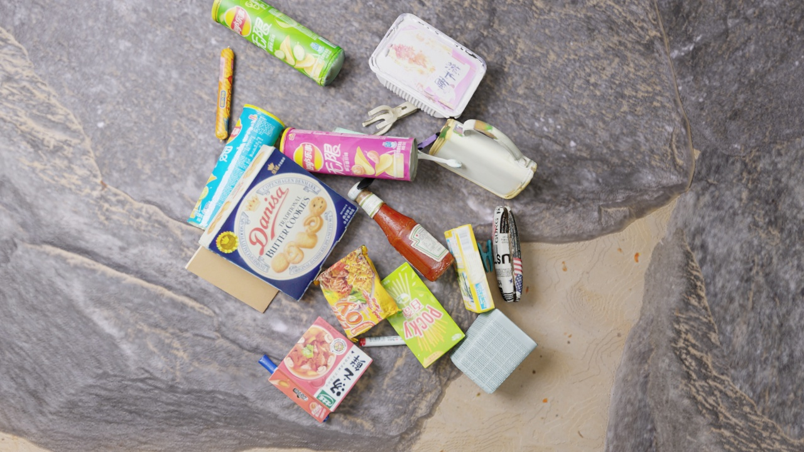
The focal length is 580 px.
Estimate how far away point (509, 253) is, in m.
0.936
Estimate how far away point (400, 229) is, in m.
0.923
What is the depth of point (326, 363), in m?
0.896
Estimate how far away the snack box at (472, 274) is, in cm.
94.4
